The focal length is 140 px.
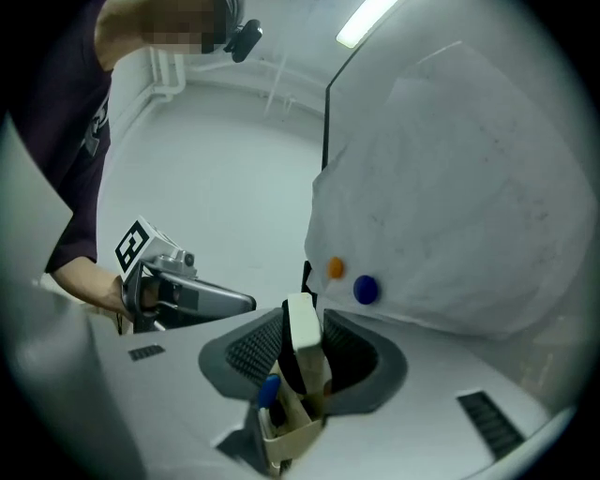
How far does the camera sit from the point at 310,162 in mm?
1679

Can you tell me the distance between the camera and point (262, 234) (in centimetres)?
137.8

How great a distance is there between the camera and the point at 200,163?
1.186 meters

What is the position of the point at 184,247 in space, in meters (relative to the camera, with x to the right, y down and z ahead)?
(-1.074, 0.088, 1.082)

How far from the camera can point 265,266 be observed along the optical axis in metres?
1.353

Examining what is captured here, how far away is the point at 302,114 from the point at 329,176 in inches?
90.01

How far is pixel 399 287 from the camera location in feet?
0.321

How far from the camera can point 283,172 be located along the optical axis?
1527 mm

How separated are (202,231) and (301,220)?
1013 mm

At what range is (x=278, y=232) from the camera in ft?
4.732

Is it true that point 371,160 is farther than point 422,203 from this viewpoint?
Yes

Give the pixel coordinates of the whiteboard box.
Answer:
(292,432)

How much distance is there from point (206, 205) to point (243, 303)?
140.8 centimetres

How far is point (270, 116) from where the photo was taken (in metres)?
1.526

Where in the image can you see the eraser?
[303,335]

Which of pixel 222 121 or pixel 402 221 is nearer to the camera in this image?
pixel 402 221

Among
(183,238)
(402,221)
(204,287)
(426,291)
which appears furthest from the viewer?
(183,238)

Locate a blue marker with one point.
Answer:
[268,388]

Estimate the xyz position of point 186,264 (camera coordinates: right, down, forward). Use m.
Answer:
(-0.170, 0.039, 0.174)

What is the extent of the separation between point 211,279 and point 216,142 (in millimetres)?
1449
